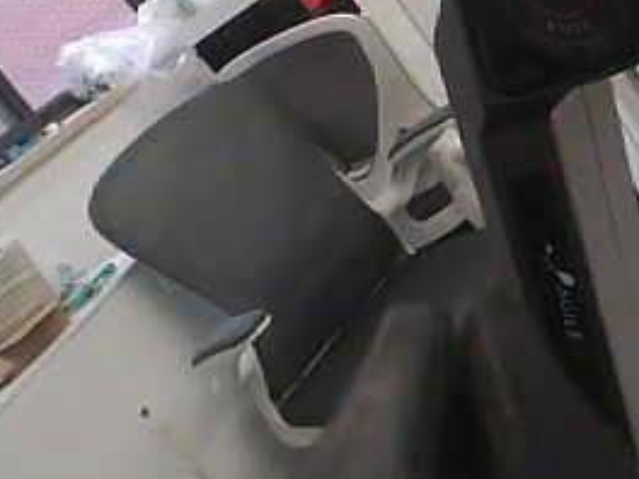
**Give me the direct distance from the grey office chair located at 257,197 to the surface at 100,354. Measure in m. Leave out the unit.**
0.46

**Camera distance of the surface at 231,163? Measure in m. Leave out the unit.**
2.54

**the depth at the surface at 209,342? Measure in m. Leave out the unit.**
2.20

**Where along the depth axis is the grey office chair located at 257,197, counting from the camera? Measure in m. Leave out the unit.**
2.51

**Is the surface at 156,49 set back farther from the camera than the surface at 100,436? Return a boolean.**
true

**What is the distance between the camera and the surface at 129,347? Measure in m. Leave out the unit.**
2.33

**Distance of the surface at 148,243 from the lens? Measure in m. Leave out the unit.**
2.42

